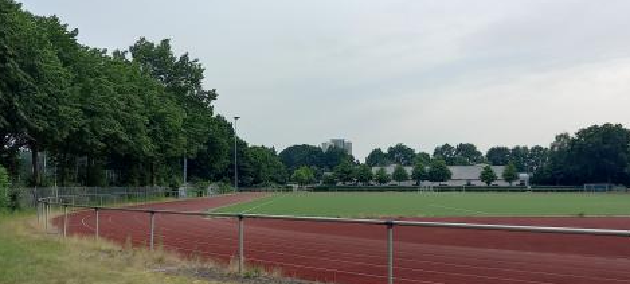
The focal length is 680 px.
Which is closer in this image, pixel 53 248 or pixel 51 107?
pixel 53 248

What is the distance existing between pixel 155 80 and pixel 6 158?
32.6m

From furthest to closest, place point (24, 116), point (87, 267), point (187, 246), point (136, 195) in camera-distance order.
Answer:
point (136, 195), point (24, 116), point (187, 246), point (87, 267)

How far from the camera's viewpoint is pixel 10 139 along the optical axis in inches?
1621

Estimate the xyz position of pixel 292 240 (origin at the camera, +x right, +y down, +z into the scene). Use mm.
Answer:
(-720, 3072, 21199)

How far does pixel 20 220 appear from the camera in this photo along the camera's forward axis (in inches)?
1102

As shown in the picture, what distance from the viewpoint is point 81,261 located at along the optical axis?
13.3m

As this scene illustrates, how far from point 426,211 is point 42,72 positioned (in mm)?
24529

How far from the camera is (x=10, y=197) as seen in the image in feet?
116

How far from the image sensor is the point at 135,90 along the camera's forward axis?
2261 inches

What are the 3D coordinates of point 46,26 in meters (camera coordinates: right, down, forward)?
(-17.80, -7.65, 43.97)

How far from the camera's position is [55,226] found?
2598 cm

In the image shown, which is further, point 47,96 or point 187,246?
point 47,96

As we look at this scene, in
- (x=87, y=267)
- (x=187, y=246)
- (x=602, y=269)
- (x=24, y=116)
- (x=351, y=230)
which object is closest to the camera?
(x=87, y=267)

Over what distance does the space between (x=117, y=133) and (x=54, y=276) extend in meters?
40.8

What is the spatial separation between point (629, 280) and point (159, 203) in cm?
4423

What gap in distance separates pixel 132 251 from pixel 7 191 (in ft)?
70.8

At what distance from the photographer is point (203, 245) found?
751 inches

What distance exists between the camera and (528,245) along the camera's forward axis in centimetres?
2078

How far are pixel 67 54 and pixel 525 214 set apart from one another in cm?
3212

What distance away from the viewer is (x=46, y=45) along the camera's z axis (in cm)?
3837

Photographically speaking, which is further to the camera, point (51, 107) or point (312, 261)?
point (51, 107)

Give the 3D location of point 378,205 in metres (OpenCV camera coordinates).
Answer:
(4.95, 4.96, 53.42)
